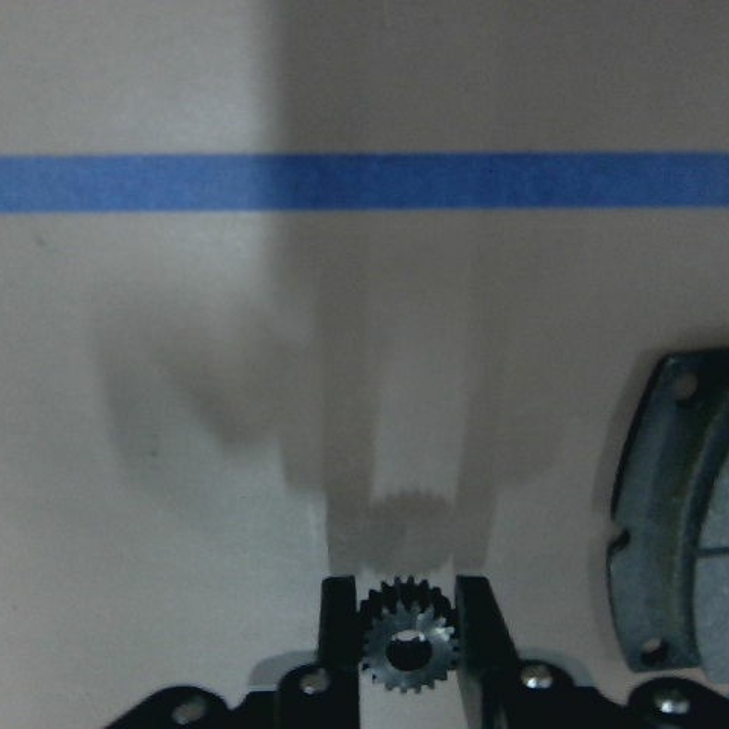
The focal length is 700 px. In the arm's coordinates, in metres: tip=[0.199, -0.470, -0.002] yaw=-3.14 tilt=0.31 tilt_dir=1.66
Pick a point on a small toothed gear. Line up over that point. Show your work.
Small toothed gear: pixel (404, 652)
Going straight down, the gripper lands at: (404, 619)
Offset right in the image ~ -0.001 m
Offset up in the image ~ 0.002 m
Image right, in the arm's axes = (cos(yaw), sin(yaw)) = (cos(-3.14), sin(-3.14)) = (-1.000, -0.002)
Image up, in the arm's axes = (-sin(yaw), cos(yaw)) = (0.002, -1.000)
Move = offset right * image right + offset up * image up = -0.001 * (-1.000, -0.002) + 0.002 * (0.002, -1.000) = (0.001, -0.002) m
Goal = tip + move = (0.199, -0.470) + (0.001, -0.002) = (0.200, -0.472) m
Length of the move = sqrt(0.001**2 + (-0.002)**2) = 0.002 m
Lined up before the move (within 0.02 m)? 0.002 < 0.02, so yes
